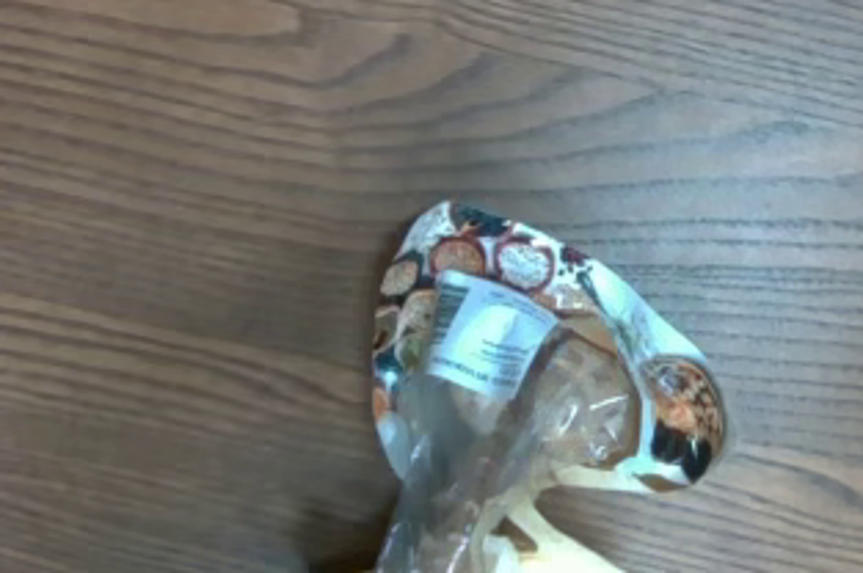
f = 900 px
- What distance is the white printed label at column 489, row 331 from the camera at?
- 29.0 centimetres
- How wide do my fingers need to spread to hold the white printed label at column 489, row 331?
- 3.3 centimetres
